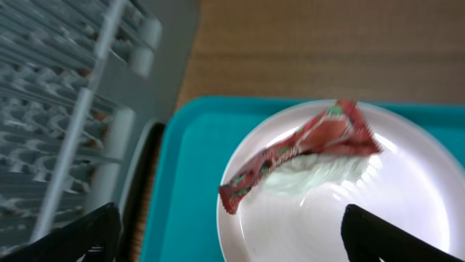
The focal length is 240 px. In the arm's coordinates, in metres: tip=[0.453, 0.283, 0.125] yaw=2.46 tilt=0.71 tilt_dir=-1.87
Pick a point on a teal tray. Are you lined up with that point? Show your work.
Teal tray: pixel (211, 126)
Spot straight below the gripper: (274, 199)
Offset right in the picture ≈ -0.066 m
Offset up in the picture ≈ 0.074 m
Picture right, in the arm's axes = (cos(yaw), sin(yaw)) = (cos(2.46), sin(2.46)) = (-0.777, 0.630)
Picture up, in the arm's axes = (-sin(yaw), cos(yaw)) = (-0.630, -0.777)
Move = offset right * picture right + offset up * picture up = -0.066 * (-0.777, 0.630) + 0.074 * (-0.630, -0.777) = (0.005, -0.099) m
New position = tip + move = (0.453, 0.283) + (0.005, -0.099) = (0.458, 0.184) m
Length of the move = sqrt(0.005^2 + (-0.099)^2) = 0.099 m
Lined up (within 0.02 m)? 0.099 >= 0.02, so no
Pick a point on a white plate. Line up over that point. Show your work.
White plate: pixel (283, 228)
Spot straight below the gripper: (274, 199)
Offset right in the picture ≈ 0.008 m
Offset up in the picture ≈ -0.024 m
Picture right, in the arm's axes = (cos(yaw), sin(yaw)) = (cos(2.46), sin(2.46)) = (-0.777, 0.630)
Picture up, in the arm's axes = (-sin(yaw), cos(yaw)) = (-0.630, -0.777)
Move = offset right * picture right + offset up * picture up = 0.008 * (-0.777, 0.630) + (-0.024) * (-0.630, -0.777) = (0.009, 0.024) m
New position = tip + move = (0.453, 0.283) + (0.009, 0.024) = (0.462, 0.307) m
Length of the move = sqrt(0.009^2 + 0.024^2) = 0.026 m
Already lined up (within 0.02 m)? 0.026 >= 0.02, so no
